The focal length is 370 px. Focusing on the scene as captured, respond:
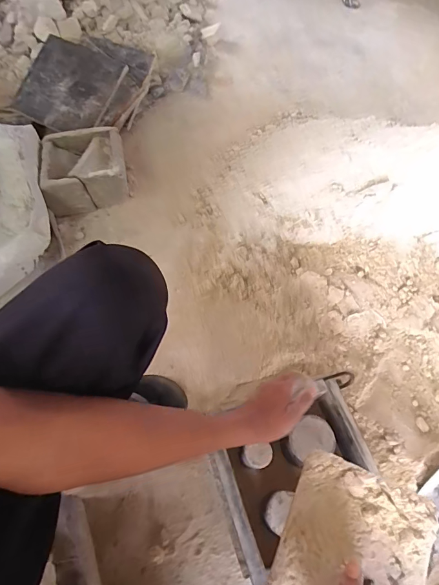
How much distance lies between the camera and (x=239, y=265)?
85.7 centimetres

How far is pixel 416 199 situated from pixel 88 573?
910 millimetres

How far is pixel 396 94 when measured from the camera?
4.275 ft

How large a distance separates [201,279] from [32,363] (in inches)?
22.32

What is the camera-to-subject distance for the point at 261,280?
0.86 m

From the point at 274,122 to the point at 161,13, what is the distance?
0.64 metres

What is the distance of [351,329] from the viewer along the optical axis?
2.628 feet

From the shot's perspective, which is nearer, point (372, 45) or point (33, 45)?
point (33, 45)

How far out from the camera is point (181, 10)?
1314 mm

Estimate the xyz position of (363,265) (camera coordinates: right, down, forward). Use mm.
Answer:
(324, -60, 841)

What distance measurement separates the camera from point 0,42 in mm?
1110

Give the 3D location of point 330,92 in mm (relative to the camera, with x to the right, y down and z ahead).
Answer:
(390, -699, 1304)

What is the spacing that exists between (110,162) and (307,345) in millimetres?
628

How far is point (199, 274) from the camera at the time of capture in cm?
85.4

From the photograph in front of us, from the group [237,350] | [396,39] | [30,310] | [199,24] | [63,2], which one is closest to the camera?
[30,310]

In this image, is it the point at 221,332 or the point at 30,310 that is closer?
the point at 30,310

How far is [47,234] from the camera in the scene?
0.79m

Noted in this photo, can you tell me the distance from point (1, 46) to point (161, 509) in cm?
133.5

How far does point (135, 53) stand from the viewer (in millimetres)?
1094

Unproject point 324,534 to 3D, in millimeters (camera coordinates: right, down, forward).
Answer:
(129, 299, 459)

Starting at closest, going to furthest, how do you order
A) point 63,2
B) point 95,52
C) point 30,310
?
point 30,310 → point 95,52 → point 63,2

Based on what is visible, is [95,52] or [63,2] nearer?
[95,52]

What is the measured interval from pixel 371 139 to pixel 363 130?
0.287 ft
